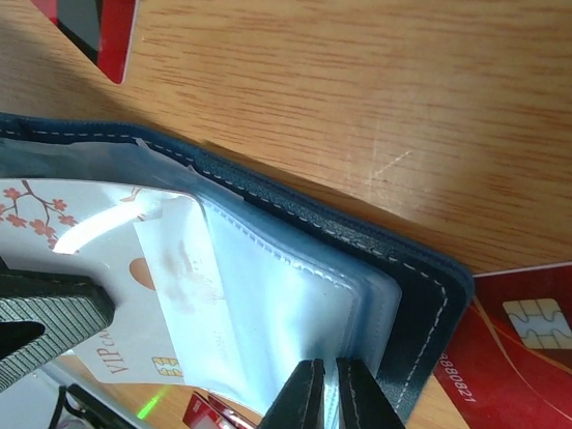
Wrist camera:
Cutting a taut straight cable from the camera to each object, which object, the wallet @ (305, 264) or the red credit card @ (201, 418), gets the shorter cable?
The wallet.

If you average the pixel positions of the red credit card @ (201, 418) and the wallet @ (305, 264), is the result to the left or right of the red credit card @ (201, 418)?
Right.

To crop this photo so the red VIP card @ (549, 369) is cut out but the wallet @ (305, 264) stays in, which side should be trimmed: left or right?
Right.

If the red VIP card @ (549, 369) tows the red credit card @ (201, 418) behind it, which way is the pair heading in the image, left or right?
Right.

